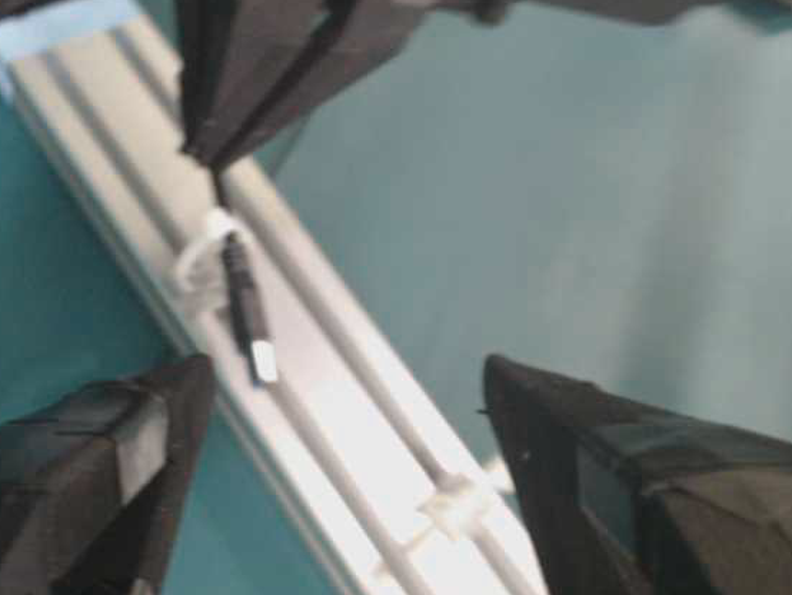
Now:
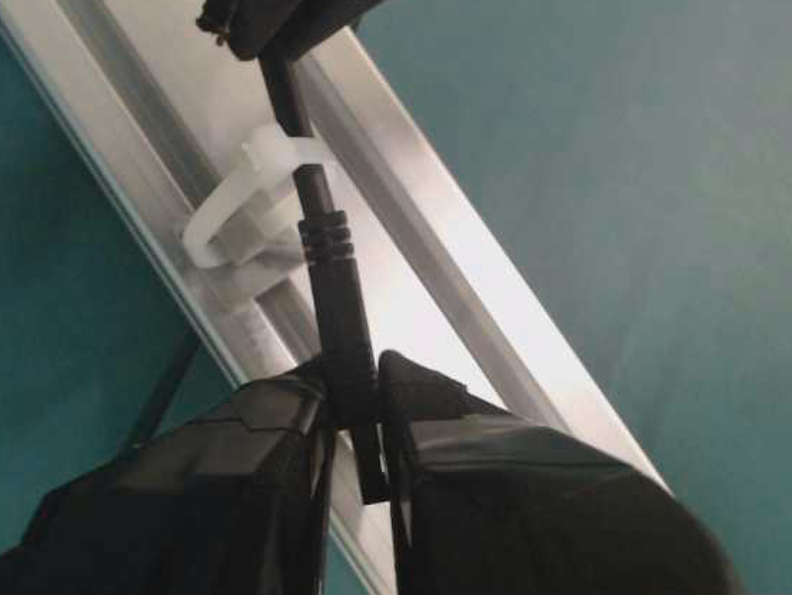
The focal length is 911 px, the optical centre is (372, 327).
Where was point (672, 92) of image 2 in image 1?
[455, 226]
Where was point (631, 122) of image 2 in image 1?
[430, 241]
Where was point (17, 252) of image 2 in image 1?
[67, 295]
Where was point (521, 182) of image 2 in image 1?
[365, 271]
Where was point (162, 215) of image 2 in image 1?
[160, 266]
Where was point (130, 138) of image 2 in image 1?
[144, 227]
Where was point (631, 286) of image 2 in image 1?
[430, 332]
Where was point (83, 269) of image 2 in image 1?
[105, 306]
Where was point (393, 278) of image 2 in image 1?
[288, 305]
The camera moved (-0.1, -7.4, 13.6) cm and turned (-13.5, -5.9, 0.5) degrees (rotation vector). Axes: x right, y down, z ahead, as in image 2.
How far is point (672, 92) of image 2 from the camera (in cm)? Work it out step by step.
Same point in image 1: (455, 226)
Lens distortion: small
Corrected for the turn = (455, 226) rotated by (13.5, 5.9, -0.5) degrees = (557, -6)
Shift in x = 557 - 672 = -115 px
Pixels from centre = 557 - 372 = 185 px
Depth = (focal length * move right - pixels from centre * move ahead) / shift = (911 * (-0.1) - 185 * 13.6) / (-115) = (-91.1 - 2516) / (-115) = -2607.1 / (-115) = 22.7 cm
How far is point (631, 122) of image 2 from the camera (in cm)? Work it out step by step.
Same point in image 1: (430, 241)
Lens distortion: small
Corrected for the turn = (430, 241) rotated by (13.5, 5.9, -0.5) degrees = (529, 12)
Shift in y = 12 - 122 = -110 px
Pixels from centre = 12 - 327 = -315 px
Depth = (focal length * move down - pixels from centre * move ahead) / shift = (911 * (-7.4) - (-315) * 13.6) / (-110) = (-6741.4 - (-4284)) / (-110) = -2457.4 / (-110) = 22.3 cm
